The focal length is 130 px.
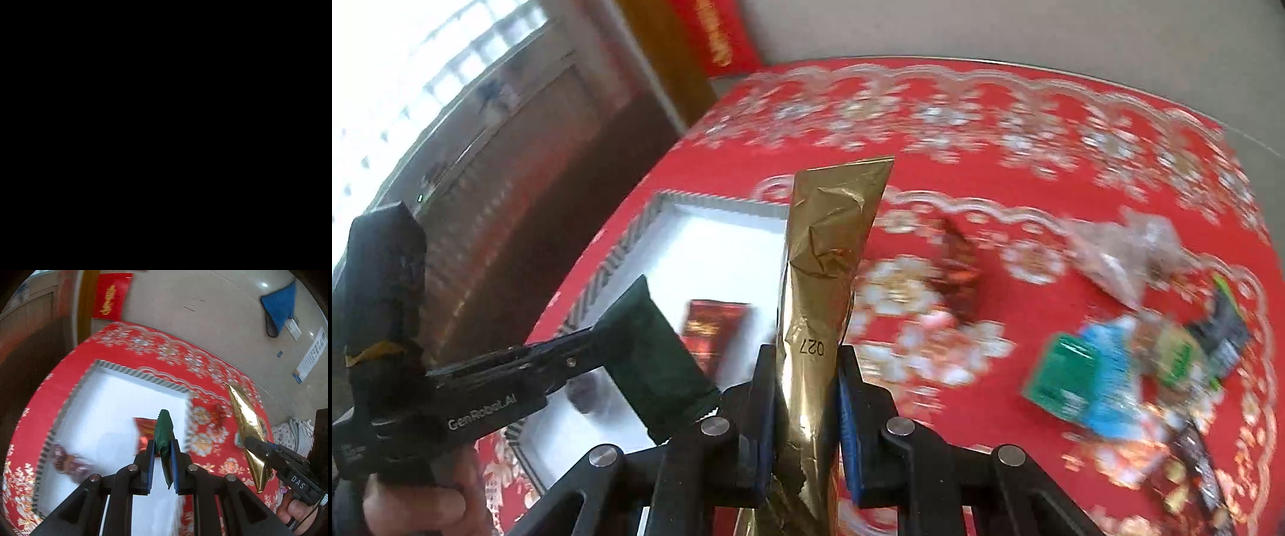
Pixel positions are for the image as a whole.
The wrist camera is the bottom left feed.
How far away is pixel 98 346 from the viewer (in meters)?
0.314

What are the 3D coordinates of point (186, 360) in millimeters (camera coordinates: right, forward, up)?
(89, 424, 183)

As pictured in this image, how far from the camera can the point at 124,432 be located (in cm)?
21.4

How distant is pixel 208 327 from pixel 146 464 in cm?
60.5

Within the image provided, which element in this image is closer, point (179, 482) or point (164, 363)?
point (179, 482)

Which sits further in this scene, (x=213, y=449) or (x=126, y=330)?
(x=126, y=330)

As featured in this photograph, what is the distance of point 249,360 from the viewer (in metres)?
0.533

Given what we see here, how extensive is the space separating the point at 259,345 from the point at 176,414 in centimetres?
61.7

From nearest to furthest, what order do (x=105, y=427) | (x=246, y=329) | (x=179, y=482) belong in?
(x=179, y=482) < (x=105, y=427) < (x=246, y=329)

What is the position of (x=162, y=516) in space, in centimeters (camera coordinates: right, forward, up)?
(0.1, 15.5, -17.5)

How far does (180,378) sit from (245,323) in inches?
18.30

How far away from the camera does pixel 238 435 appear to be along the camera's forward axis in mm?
304

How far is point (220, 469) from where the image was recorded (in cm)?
24.1

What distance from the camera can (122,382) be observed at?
0.876 feet

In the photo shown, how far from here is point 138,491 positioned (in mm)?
66

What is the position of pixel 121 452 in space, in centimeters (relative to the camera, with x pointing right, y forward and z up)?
(-6.7, 19.4, -6.9)

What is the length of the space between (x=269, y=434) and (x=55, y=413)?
2.341 ft

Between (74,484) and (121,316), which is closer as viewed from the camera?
(74,484)

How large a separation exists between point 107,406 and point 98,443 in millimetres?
75

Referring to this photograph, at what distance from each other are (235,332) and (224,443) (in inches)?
20.45

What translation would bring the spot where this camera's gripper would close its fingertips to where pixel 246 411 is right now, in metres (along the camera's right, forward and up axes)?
(0.119, 0.019, 0.033)

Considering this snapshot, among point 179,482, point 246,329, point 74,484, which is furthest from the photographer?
point 246,329

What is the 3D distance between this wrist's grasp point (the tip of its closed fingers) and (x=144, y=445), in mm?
69

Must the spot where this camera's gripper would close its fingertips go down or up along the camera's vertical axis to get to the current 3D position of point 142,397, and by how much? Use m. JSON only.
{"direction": "up", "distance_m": 0.063}

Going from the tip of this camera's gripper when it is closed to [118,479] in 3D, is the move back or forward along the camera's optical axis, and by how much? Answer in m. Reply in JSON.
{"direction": "back", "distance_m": 0.063}

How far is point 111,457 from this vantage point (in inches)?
7.21

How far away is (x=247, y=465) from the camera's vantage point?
0.272m
